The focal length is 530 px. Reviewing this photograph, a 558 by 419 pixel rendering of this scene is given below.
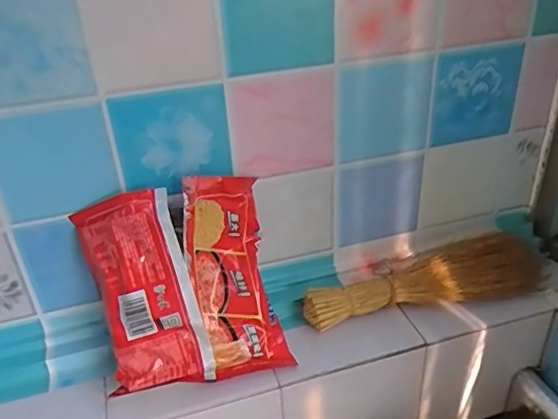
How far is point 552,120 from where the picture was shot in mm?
563

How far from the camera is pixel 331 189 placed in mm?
530

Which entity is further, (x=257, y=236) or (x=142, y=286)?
(x=257, y=236)

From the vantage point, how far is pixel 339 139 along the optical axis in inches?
19.85

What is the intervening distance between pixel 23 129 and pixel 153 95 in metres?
0.11

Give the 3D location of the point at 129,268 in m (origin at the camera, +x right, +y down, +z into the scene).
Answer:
(-0.127, 0.050, 0.448)

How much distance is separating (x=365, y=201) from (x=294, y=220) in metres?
0.08

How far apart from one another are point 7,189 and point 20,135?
0.334 feet

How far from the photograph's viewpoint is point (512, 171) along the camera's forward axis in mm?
590

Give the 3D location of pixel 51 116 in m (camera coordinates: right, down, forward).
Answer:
(-0.184, -0.075, 0.428)

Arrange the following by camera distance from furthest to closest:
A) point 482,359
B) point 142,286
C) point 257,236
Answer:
1. point 482,359
2. point 257,236
3. point 142,286

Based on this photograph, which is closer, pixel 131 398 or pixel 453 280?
pixel 131 398

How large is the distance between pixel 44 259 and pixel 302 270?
25.4 cm

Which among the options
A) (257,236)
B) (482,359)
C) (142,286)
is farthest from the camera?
(482,359)

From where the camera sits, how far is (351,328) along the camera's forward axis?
531mm

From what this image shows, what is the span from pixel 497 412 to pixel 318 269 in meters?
0.27

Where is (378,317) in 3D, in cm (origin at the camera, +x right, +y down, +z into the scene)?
(10.1, 11.0, 53.6)

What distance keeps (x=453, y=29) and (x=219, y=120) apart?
23.0cm

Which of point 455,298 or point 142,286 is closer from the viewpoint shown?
point 142,286

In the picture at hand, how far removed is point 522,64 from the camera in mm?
524

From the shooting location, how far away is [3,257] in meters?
0.46

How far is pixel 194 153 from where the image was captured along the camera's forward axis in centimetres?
46.9

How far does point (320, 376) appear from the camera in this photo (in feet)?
1.60
